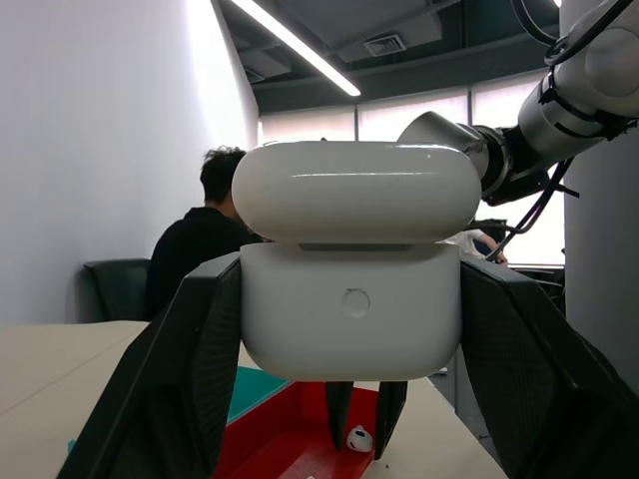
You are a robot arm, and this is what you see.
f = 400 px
Of the surface at (385, 400) and the surface at (290, 309), the one sitting further away is the surface at (385, 400).
The picture puts the surface at (228, 339) at a depth of 0.081 m.
The surface at (488, 297) has a depth from the camera of 0.078 m.
The range from the camera to the surface at (324, 313) is 0.085 m.
